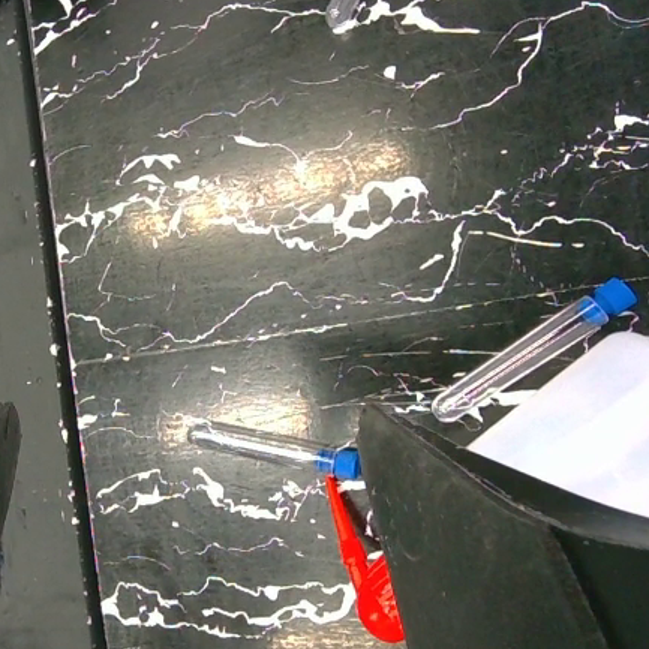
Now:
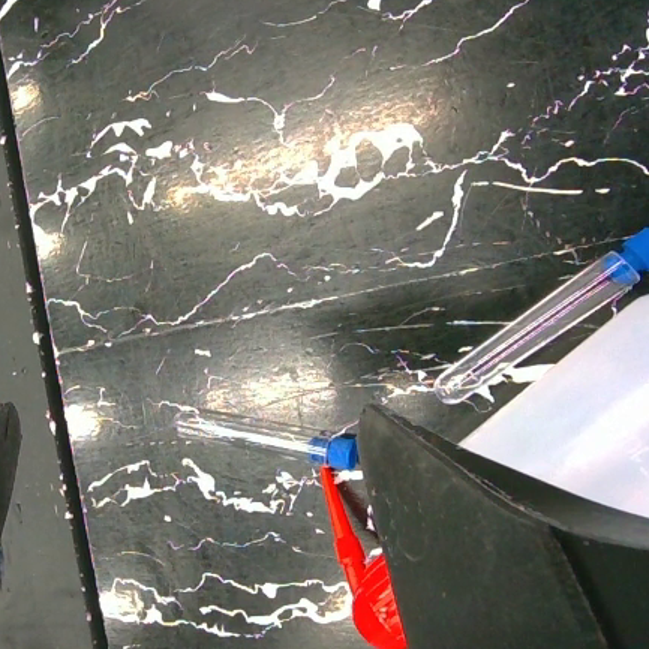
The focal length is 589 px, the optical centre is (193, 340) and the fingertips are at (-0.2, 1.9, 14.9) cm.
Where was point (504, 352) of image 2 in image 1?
[492, 378]
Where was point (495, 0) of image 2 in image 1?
[492, 80]
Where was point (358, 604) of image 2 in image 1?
[364, 599]
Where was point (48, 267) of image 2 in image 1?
[70, 284]
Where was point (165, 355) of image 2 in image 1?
[182, 371]
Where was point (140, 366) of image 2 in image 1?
[156, 380]
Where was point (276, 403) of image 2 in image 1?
[286, 418]
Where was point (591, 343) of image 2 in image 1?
[568, 373]
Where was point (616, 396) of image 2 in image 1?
[592, 417]
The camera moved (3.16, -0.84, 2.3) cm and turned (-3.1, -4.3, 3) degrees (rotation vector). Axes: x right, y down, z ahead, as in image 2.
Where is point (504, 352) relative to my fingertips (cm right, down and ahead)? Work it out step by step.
In image 1: (492, 378)
Lens distortion: small
Corrected for the turn = (492, 378) rotated by (3.1, 4.3, -3) degrees = (550, 329)
Parallax in x = 550 - 504 = 46 px
Pixels from centre = 550 - 193 = 357 px
Depth = (focal length * move right - pixels from centre * move ahead) / parallax = (589 * 3.16 - 357 * 2.3) / 46 = (1861.24 - 821.1) / 46 = 1040.14 / 46 = 22.6 cm
Right of the camera = (x - centre x) * depth / focal length = (504 - 193) * 22.6 / 589 = 11.9 cm
Down from the camera = (y - centre y) * depth / focal length = (352 - 340) * 22.6 / 589 = 0.5 cm
Offset = (right, down, depth) - fingertips = (11.9, 0.5, 22.6) - (-0.2, 1.9, 14.9) = (12.1, -1.4, 7.7) cm
Between the fingers? no
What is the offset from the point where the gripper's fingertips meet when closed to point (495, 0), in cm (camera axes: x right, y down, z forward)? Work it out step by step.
In image 1: (492, 80)
Lens distortion: small
Corrected for the turn = (492, 80) rotated by (3.1, 4.3, -3) degrees = (543, 11)
Parallax in x = 543 - 495 = 48 px
Pixels from centre = 543 - 193 = 350 px
Depth = (focal length * move right - pixels from centre * move ahead) / parallax = (589 * 3.16 - 350 * 2.3) / 48 = (1861.24 - 805) / 48 = 1056.24 / 48 = 22.0 cm
Right of the camera ≈ 11.4 cm
Down from the camera ≈ -12.8 cm
Offset = (right, down, depth) - fingertips = (11.4, -12.8, 22.0) - (-0.2, 1.9, 14.9) = (11.6, -14.7, 7.1) cm
Between the fingers? no
